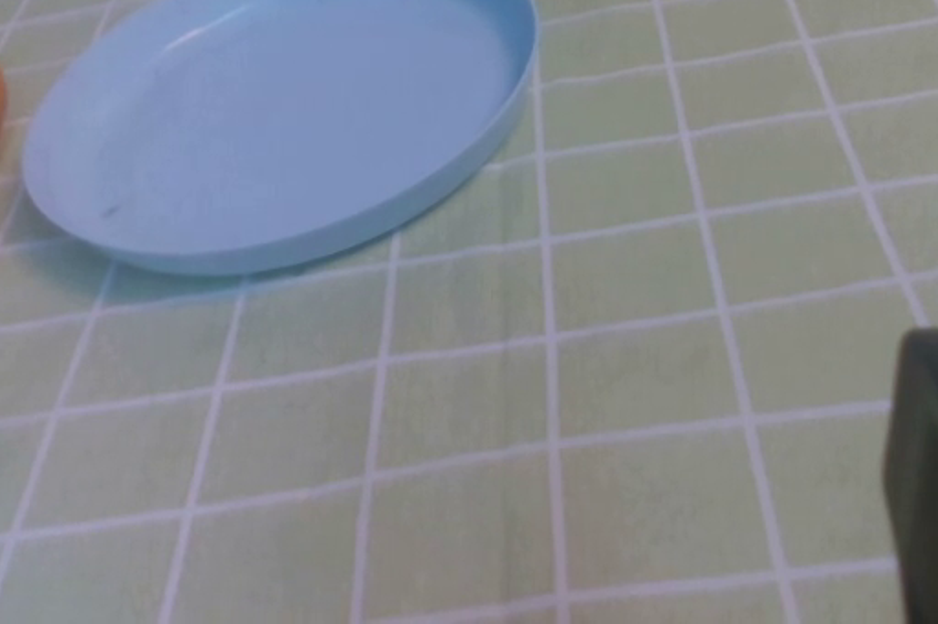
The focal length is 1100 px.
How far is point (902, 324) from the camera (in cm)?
29.2
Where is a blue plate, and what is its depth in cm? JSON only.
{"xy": [288, 103], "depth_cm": 40.4}
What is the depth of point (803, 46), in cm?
38.8
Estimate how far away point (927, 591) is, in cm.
10.6
